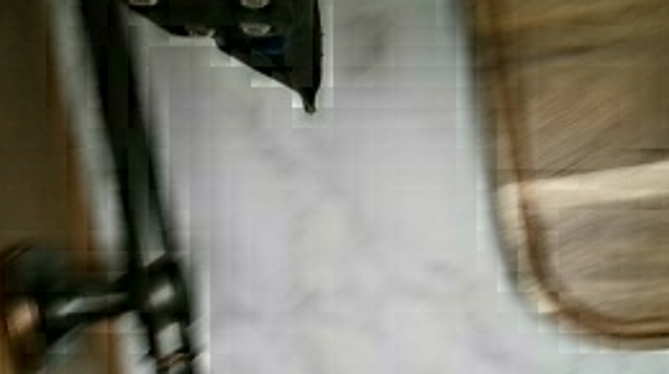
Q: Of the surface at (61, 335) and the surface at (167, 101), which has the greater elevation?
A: the surface at (61, 335)
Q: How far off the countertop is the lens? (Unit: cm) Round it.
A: 39 cm
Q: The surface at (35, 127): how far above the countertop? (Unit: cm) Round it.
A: 5 cm
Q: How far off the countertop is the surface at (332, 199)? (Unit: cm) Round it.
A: 0 cm
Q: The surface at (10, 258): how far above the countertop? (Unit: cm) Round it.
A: 10 cm
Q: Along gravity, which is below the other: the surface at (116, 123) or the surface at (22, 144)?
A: the surface at (22, 144)
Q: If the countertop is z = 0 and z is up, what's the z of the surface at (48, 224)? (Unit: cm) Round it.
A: 6 cm
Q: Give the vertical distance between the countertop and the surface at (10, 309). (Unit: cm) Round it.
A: 11 cm
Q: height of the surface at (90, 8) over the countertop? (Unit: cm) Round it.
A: 8 cm
